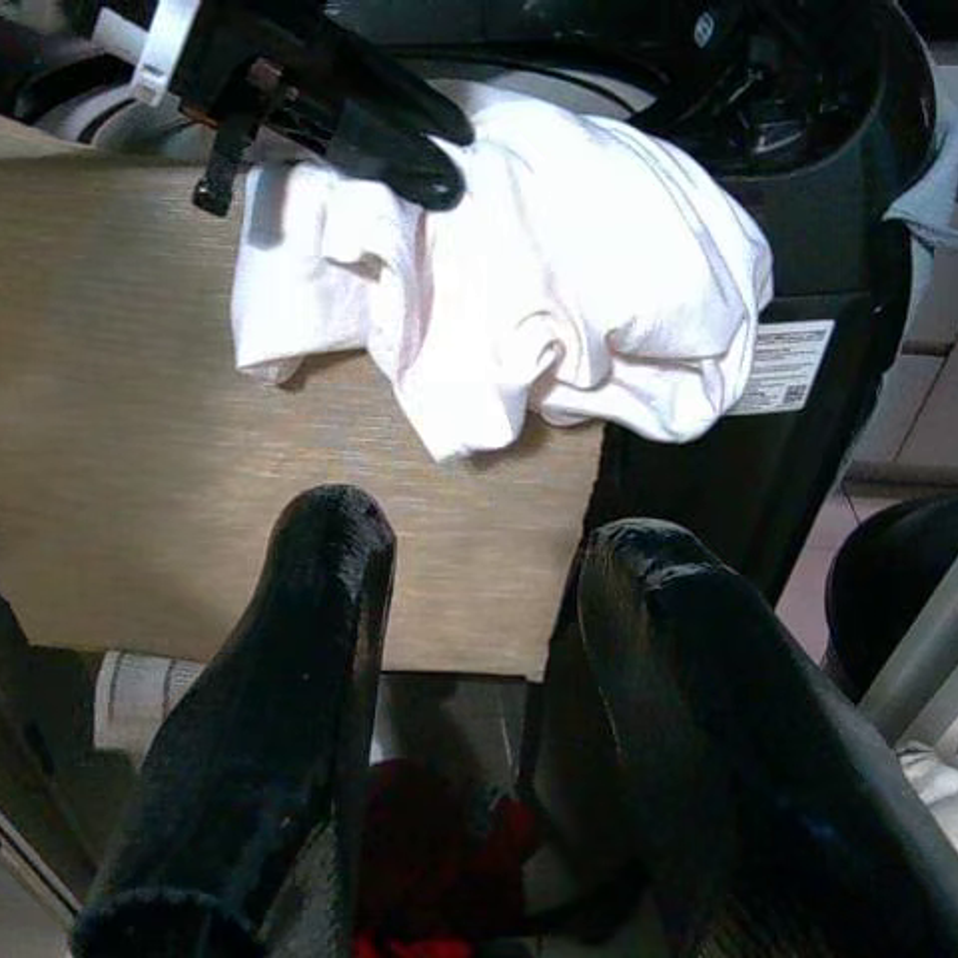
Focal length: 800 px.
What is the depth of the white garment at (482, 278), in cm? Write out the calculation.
Physical size ≈ 19.6 cm
Opposite edges: (245, 214), (752, 351)
Size in pixels = √((752 − 245)² + (351 − 214)²) = 525 px
Depth = focal length × physical size ÷ size in pixels = 800 × 19.6 ÷ 525 = 29.9 cm
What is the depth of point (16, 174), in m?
0.311
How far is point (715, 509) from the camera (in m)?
0.386
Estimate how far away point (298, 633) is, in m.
0.067
